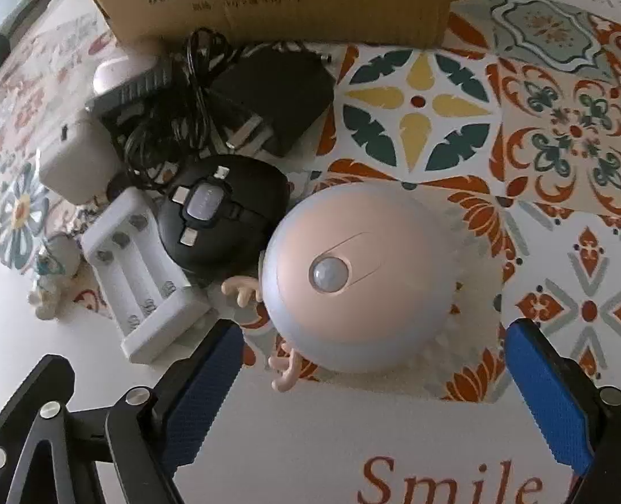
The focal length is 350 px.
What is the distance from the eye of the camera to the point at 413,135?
6.31 inches

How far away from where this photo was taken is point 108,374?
0.155 m

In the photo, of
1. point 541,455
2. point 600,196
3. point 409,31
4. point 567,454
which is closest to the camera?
point 567,454

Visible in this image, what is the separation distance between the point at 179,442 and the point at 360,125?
15.5 centimetres

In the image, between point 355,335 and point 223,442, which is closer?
point 355,335

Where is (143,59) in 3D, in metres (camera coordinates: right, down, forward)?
(-0.115, -0.120, 0.186)

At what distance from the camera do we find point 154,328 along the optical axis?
0.137 meters

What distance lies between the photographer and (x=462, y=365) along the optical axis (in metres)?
0.127

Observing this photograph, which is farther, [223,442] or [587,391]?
[223,442]

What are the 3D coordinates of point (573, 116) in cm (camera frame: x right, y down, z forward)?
(14.6, -7.6, 14.7)

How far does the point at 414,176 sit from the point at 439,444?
0.389 feet

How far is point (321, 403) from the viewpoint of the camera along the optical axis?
13.4 centimetres

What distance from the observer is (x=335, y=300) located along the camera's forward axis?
0.364 ft

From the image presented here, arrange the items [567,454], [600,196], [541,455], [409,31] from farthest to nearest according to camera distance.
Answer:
[409,31] → [600,196] → [541,455] → [567,454]

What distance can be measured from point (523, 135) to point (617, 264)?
8.3cm

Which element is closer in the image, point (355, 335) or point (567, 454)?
point (567, 454)

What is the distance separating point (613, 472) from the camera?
37 millimetres

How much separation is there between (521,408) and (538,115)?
0.151m

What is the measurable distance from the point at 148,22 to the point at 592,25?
333 millimetres

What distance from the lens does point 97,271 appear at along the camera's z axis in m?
0.162

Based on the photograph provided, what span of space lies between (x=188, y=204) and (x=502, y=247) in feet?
0.442

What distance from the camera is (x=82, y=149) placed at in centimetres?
15.2

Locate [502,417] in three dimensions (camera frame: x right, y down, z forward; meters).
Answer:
(0.075, 0.070, 0.117)
